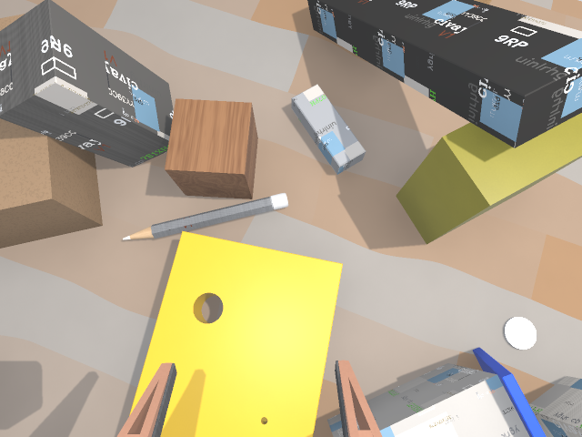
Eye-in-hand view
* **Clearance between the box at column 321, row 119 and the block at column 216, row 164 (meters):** 0.036
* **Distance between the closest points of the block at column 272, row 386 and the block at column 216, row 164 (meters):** 0.033
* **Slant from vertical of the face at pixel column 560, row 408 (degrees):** 0
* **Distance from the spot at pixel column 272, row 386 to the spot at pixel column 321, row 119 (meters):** 0.190
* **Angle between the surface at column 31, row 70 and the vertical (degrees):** 67
